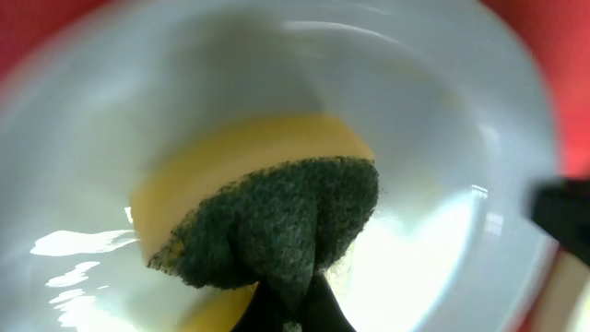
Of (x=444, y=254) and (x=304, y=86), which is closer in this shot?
(x=304, y=86)

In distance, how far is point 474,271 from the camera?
14.1 cm

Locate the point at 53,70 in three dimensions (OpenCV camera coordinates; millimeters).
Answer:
(-53, -21, 65)

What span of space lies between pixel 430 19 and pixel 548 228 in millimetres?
87

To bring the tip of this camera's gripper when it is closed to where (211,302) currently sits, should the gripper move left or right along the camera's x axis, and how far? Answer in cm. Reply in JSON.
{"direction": "left", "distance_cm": 2.6}

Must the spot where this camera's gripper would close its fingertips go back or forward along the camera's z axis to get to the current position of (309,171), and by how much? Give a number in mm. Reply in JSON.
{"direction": "back", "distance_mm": 18}

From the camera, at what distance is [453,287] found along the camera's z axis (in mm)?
139

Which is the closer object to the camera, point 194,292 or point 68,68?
point 68,68

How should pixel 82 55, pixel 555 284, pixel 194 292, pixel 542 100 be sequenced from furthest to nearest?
pixel 555 284
pixel 542 100
pixel 194 292
pixel 82 55

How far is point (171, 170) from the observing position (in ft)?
0.258

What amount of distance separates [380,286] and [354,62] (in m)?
0.088

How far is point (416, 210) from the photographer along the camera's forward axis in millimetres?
112

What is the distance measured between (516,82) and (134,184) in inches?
5.32

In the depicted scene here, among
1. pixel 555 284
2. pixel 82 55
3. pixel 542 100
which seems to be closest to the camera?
pixel 82 55

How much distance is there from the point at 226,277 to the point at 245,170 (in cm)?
3.1

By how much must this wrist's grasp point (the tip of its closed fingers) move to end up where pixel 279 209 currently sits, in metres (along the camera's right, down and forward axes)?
(-0.003, -0.023, -0.021)

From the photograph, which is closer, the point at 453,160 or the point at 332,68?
the point at 332,68

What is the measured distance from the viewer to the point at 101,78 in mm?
68

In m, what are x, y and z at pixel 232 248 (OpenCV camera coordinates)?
(-0.017, 0.022, 0.079)

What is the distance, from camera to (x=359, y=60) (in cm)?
8.5

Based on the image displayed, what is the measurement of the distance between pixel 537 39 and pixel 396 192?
77 mm

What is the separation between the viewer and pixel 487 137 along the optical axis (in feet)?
0.372

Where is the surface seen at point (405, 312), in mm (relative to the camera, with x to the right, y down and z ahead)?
(49, 66, 134)

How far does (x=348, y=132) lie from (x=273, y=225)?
0.122 ft

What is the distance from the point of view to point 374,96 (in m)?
0.091

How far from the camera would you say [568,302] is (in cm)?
15.8

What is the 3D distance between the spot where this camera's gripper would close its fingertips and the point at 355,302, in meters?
0.042
